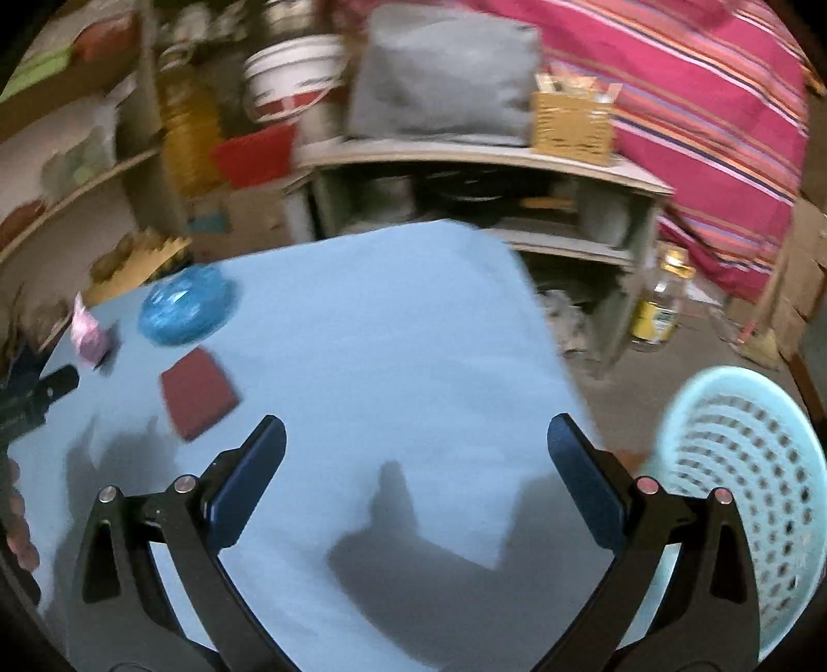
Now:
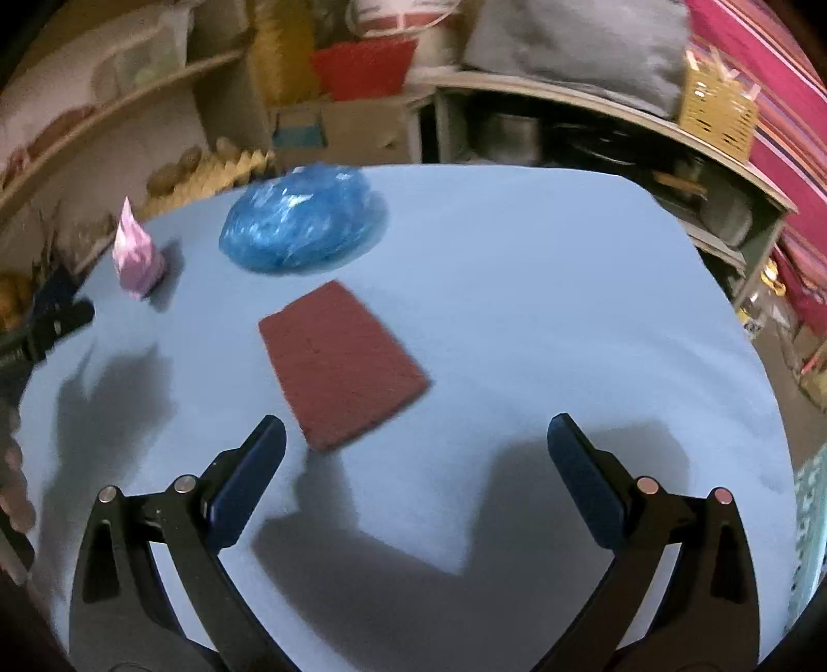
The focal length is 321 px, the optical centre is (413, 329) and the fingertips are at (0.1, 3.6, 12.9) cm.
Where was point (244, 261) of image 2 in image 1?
[154, 339]
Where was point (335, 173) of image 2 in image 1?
[203, 272]
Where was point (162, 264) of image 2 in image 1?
[106, 342]
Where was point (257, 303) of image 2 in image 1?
[162, 365]
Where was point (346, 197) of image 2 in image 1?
[209, 288]
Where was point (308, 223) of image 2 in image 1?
[186, 309]
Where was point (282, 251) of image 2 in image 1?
[172, 330]
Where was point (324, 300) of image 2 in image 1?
[193, 361]
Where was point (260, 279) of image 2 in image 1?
[165, 350]
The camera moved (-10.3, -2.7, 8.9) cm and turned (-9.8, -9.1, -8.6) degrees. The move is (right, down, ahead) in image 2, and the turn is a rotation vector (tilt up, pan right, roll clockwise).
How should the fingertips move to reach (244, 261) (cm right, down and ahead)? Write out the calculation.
In image 1: (154, 339)
Lens distortion: too large to triangulate
Estimated depth ≈ 19.4 cm
Right of the camera ≈ -11.6 cm
Down from the camera ≈ -4.6 cm
From the fingertips = (right, down, depth) − fingertips = (-11.6, -4.6, 19.4) − (0.1, 3.6, 12.9) = (-11.7, -8.2, 6.5) cm
Would closing now pinch that exact spot? no
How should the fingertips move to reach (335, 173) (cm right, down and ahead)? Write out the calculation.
In image 1: (203, 272)
Lens distortion: too large to triangulate
Estimated depth ≈ 20.5 cm
Right of the camera ≈ -5.6 cm
Down from the camera ≈ -11.1 cm
From the fingertips = (right, down, depth) − fingertips = (-5.6, -11.1, 20.5) − (0.1, 3.6, 12.9) = (-5.7, -14.7, 7.6) cm
Would closing now pinch that exact spot? no
